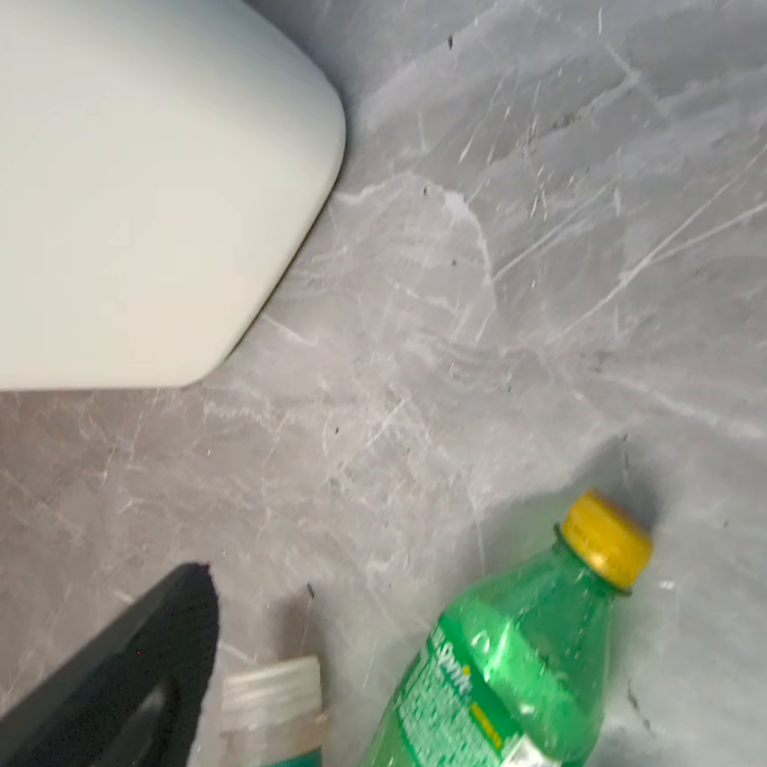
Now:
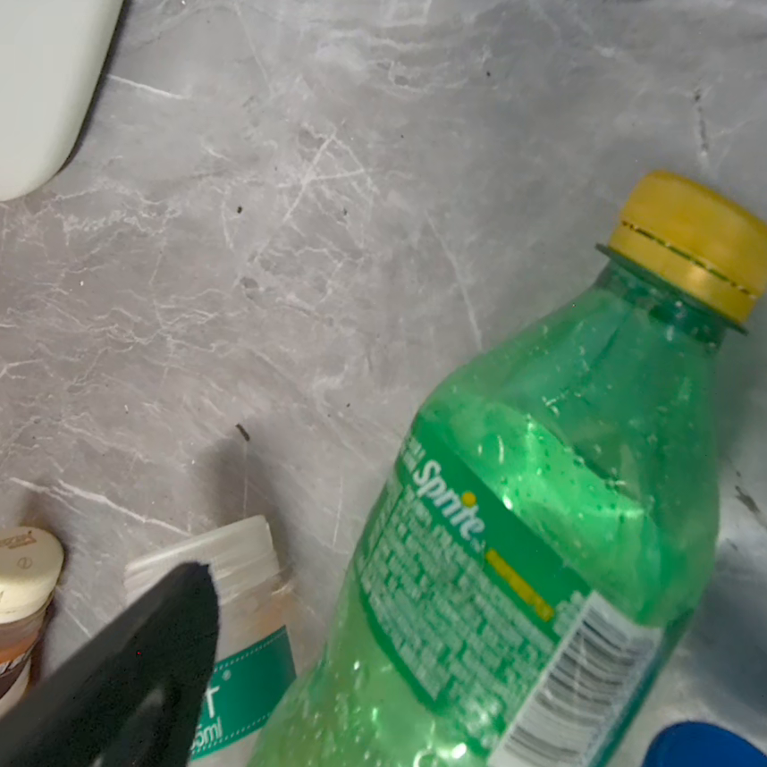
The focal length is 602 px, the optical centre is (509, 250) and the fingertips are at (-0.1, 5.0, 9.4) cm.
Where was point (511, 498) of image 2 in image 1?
[488, 673]
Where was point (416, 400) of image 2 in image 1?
[436, 592]
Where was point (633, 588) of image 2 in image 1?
[548, 737]
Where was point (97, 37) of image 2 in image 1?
[262, 289]
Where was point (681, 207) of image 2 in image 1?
[596, 520]
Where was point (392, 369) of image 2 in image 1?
[423, 566]
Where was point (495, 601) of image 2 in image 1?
[473, 732]
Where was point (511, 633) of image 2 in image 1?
[479, 752]
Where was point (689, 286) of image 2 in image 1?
[594, 566]
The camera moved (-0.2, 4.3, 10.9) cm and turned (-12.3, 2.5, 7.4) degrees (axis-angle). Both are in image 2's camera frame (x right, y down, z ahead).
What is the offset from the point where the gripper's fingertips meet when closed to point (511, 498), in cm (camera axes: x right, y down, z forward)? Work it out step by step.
Match in image 1: (488, 673)
Lens distortion: small
With the camera's turn undone = (488, 673) rotated by (12.3, -2.5, -7.4) degrees = (506, 504)
Parallax in y = 504 - 498 = 6 px, too small to triangulate
Depth by eye: about 9.8 cm
Right of the camera: about 0.0 cm
Down from the camera: about 3.8 cm
Offset = (right, down, depth) - fingertips = (0.0, 3.8, 9.8) - (-0.1, 5.0, 9.4) = (0.1, -1.2, 0.4) cm
Between the fingers? maybe
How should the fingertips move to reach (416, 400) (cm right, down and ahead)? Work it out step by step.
Match in image 1: (436, 592)
Lens distortion: small, but non-square pixels can throw off triangulation
Depth by eye: about 16.9 cm
Right of the camera: about -2.6 cm
Down from the camera: about 3.9 cm
Offset = (right, down, depth) - fingertips = (-2.6, 3.9, 16.9) - (-0.1, 5.0, 9.4) = (-2.5, -1.1, 7.5) cm
Between the fingers? no
